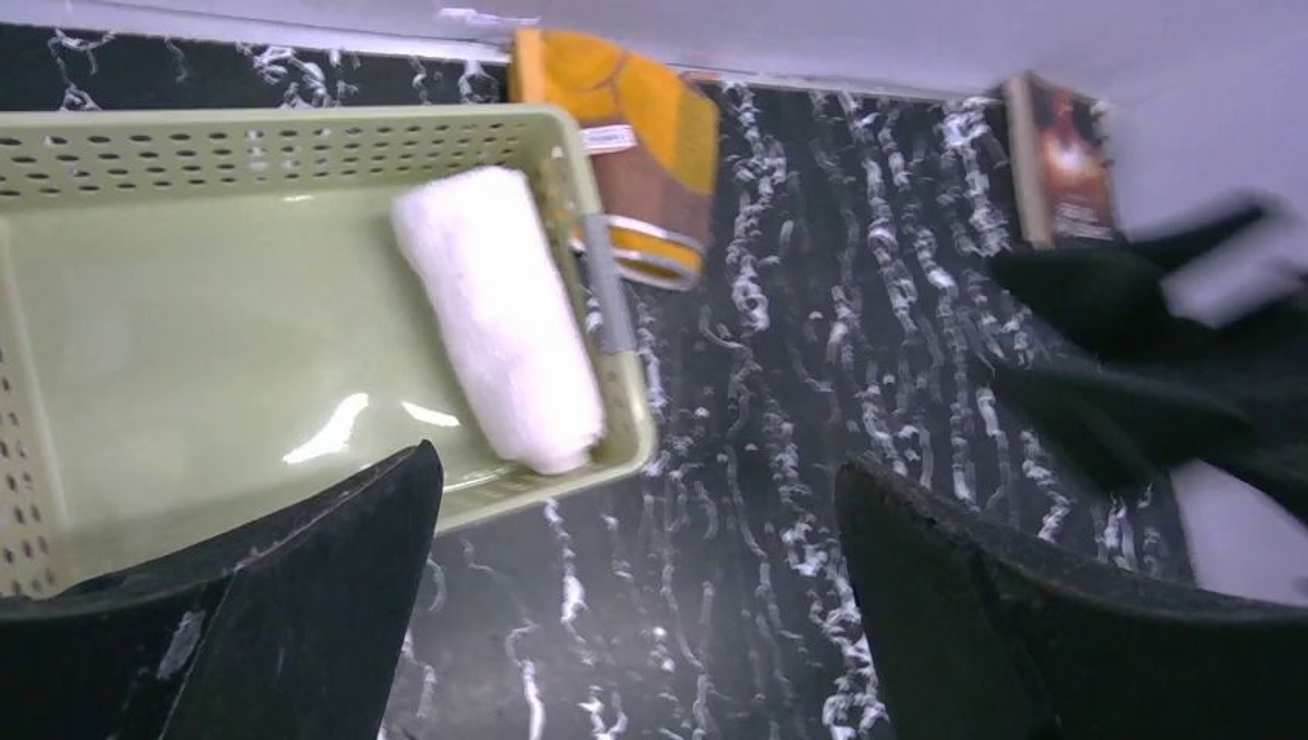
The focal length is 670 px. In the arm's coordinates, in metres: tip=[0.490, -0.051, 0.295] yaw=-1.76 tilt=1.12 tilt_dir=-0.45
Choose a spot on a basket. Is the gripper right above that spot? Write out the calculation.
Basket: at (224, 363)
Spot straight below the gripper: (423, 483)
Offset right in the image: about -0.108 m
Offset up in the image: about 0.062 m
Image right, in the arm's axes = (cos(yaw), sin(yaw)) = (cos(-1.76), sin(-1.76)) = (-0.188, -0.982)
Image up, in the arm's axes = (-sin(yaw), cos(yaw)) = (0.982, -0.188)
Move = offset right * image right + offset up * image up = -0.108 * (-0.188, -0.982) + 0.062 * (0.982, -0.188) = (0.081, 0.094) m
Target = tip + move = (0.490, -0.051) + (0.081, 0.094) = (0.571, 0.043) m
Length of the move = sqrt(0.081^2 + 0.094^2) = 0.124 m
Lined up (within 0.02 m)? 0.124 >= 0.02, so no
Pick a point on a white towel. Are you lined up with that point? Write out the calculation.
White towel: at (469, 235)
Spot straight below the gripper: (423, 483)
Offset right in the image: about 0.003 m
Offset up in the image: about 0.128 m
Image right, in the arm's axes = (cos(yaw), sin(yaw)) = (cos(-1.76), sin(-1.76)) = (-0.188, -0.982)
Image up, in the arm's axes = (-sin(yaw), cos(yaw)) = (0.982, -0.188)
Move = offset right * image right + offset up * image up = 0.003 * (-0.188, -0.982) + 0.128 * (0.982, -0.188) = (0.125, -0.027) m
Target = tip + move = (0.490, -0.051) + (0.125, -0.027) = (0.615, -0.078) m
Length of the move = sqrt(0.125^2 + (-0.027)^2) = 0.128 m
Lined up (within 0.02 m)? 0.128 >= 0.02, so no
